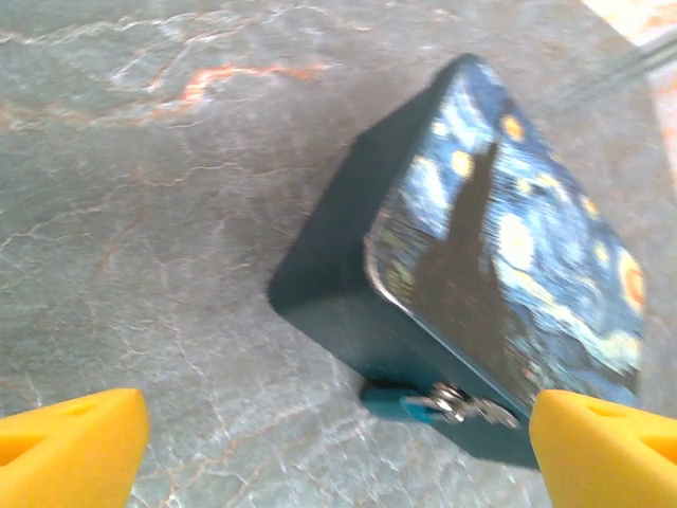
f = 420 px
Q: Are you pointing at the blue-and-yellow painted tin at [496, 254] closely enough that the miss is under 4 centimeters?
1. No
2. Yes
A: 1
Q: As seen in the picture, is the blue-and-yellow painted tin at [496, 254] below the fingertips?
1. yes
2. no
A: 2
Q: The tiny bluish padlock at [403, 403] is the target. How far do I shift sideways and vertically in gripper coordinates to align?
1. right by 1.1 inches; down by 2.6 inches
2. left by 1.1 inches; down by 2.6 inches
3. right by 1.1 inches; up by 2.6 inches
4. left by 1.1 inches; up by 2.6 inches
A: 1
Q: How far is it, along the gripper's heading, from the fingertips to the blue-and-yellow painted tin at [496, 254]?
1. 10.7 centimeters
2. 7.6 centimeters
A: 2
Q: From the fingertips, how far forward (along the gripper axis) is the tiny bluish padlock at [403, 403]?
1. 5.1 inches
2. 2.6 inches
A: 2
